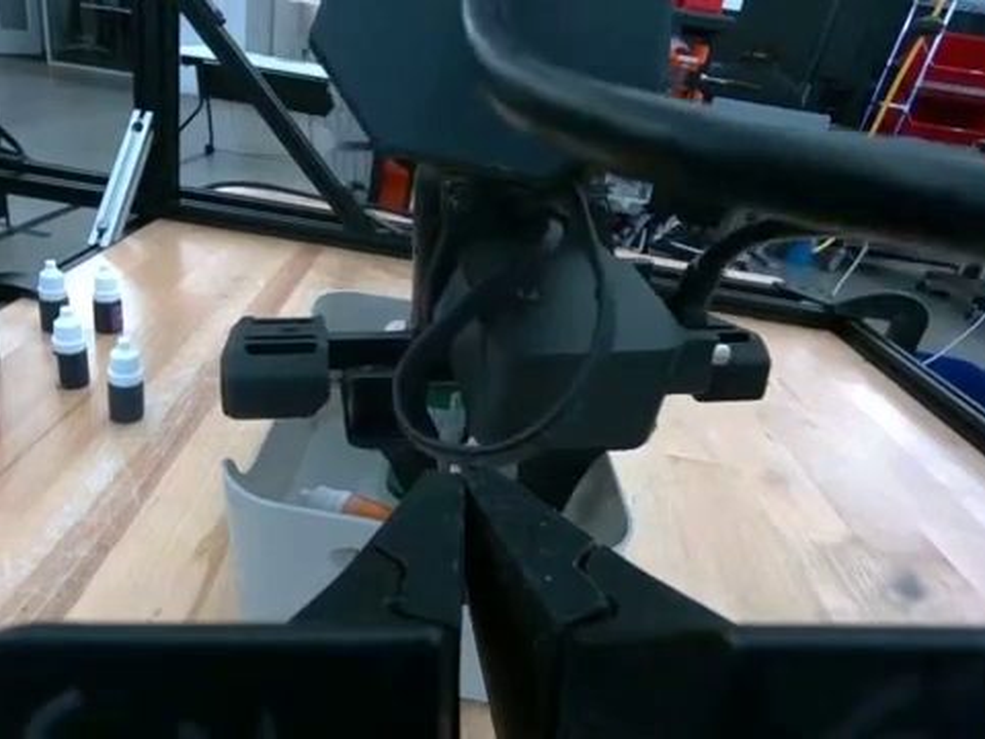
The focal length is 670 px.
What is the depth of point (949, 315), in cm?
319.4
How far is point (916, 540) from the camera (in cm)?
38.1
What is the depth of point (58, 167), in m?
0.715
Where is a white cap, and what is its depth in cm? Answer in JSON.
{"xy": [126, 358], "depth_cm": 35.8}
